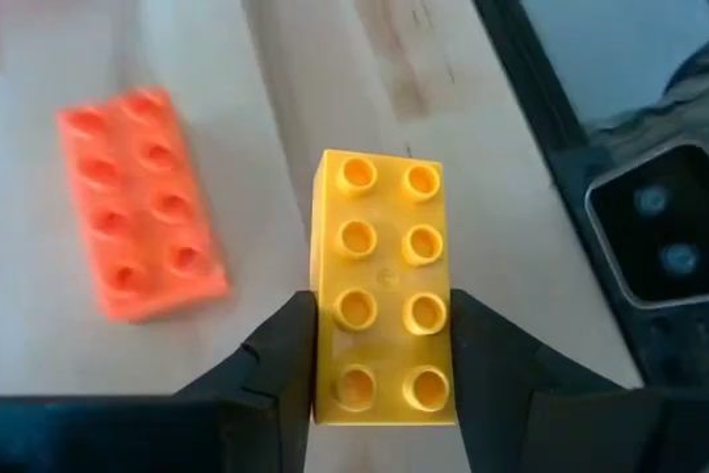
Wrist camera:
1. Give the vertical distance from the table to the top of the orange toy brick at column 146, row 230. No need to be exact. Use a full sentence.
Measured up from the table, the highest point of the orange toy brick at column 146, row 230 is at 2 centimeters.
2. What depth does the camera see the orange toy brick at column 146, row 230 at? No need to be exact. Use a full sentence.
The distance from the camera to the orange toy brick at column 146, row 230 is 12 centimeters.
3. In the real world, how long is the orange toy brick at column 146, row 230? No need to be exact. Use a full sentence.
Judging from the image, the orange toy brick at column 146, row 230 is about 6 centimeters long.
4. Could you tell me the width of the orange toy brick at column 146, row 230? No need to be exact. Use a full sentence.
The orange toy brick at column 146, row 230 is approximately 3 centimeters in width.
